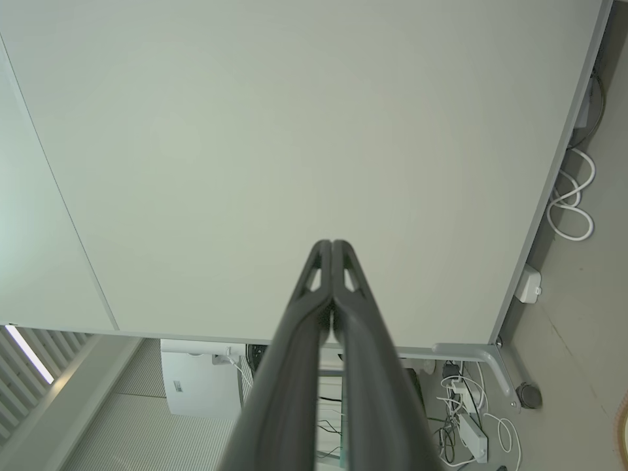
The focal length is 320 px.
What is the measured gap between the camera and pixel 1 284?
3.216ft

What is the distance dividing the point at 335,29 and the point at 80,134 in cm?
58.6

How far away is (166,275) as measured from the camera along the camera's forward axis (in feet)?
2.99

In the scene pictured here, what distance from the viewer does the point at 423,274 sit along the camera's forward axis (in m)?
0.83

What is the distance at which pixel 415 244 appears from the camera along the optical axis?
2.575ft

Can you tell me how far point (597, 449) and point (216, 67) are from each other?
108.0 centimetres

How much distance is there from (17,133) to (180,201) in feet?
1.23

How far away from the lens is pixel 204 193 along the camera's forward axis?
76.7cm

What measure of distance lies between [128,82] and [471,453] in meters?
1.57

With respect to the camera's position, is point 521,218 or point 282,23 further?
point 521,218

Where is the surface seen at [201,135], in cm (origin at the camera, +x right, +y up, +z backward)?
(-23.9, 21.3, -69.5)

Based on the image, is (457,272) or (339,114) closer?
(339,114)

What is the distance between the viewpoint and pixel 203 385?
1.21 m

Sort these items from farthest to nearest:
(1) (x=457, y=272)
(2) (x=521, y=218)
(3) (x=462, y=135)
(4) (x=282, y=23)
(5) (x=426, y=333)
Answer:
(5) (x=426, y=333), (1) (x=457, y=272), (2) (x=521, y=218), (3) (x=462, y=135), (4) (x=282, y=23)

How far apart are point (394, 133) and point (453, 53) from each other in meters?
0.18

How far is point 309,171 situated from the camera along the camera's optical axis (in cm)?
71.5

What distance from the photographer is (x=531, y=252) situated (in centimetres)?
84.8

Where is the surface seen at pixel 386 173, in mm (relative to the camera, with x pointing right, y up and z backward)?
(160, 137, -697)

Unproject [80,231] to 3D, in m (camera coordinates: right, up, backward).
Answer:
(-0.608, 0.011, -0.857)

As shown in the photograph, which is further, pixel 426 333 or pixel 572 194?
pixel 426 333

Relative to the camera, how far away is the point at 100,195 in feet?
2.60

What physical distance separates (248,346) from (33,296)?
2.197ft

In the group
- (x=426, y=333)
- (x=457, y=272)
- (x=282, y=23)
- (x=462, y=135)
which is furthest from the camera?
(x=426, y=333)
